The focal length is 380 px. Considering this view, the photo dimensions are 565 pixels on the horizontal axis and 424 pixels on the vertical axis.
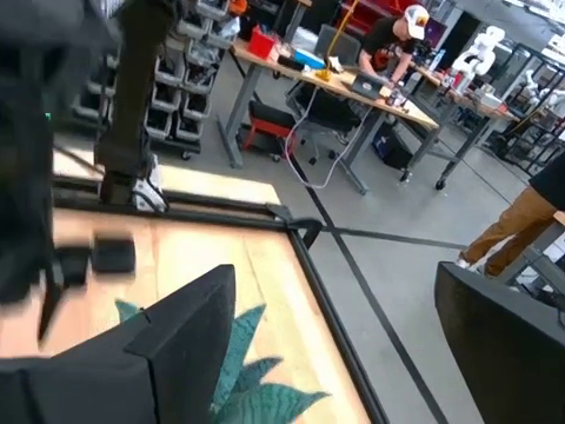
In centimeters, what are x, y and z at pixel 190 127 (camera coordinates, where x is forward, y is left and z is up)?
(263.5, 62.8, 57.4)

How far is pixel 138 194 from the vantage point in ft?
2.350

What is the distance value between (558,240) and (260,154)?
2.297 metres

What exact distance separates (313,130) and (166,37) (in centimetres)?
293.6

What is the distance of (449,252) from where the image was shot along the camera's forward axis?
3.163 metres

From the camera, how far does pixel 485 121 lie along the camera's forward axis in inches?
148.27

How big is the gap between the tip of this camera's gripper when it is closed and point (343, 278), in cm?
227.6

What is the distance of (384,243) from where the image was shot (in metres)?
2.860

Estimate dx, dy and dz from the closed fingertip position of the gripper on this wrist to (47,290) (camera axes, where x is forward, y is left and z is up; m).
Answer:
(0.202, 0.203, -0.044)

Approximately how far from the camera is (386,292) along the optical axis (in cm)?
238.7

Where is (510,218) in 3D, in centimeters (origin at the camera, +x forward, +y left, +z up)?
(259.7, -159.3, -4.5)

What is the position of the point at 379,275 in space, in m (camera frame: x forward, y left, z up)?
(2.511, -0.646, -0.418)

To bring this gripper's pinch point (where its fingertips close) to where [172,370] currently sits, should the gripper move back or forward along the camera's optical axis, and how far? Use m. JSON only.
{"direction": "back", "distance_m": 0.041}

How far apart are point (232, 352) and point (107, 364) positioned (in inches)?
12.59

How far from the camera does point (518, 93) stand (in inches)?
186.28

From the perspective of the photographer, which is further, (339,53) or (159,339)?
(339,53)

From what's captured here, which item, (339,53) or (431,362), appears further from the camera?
(339,53)

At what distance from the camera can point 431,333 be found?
224.4 centimetres

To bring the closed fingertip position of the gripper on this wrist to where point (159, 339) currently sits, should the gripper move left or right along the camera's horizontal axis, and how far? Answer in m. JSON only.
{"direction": "left", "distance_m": 0.035}

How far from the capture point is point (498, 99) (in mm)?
3668

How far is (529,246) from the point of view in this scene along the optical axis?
2.531 meters

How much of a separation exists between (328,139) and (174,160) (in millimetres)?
1637

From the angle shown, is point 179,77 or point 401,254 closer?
point 179,77

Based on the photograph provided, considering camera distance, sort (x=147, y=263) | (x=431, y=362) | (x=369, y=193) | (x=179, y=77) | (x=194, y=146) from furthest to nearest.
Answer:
1. (x=369, y=193)
2. (x=194, y=146)
3. (x=179, y=77)
4. (x=431, y=362)
5. (x=147, y=263)

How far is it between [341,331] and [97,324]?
15.72 inches

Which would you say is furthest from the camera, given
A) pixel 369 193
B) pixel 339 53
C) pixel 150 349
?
pixel 369 193

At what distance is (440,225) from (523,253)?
39.47 inches
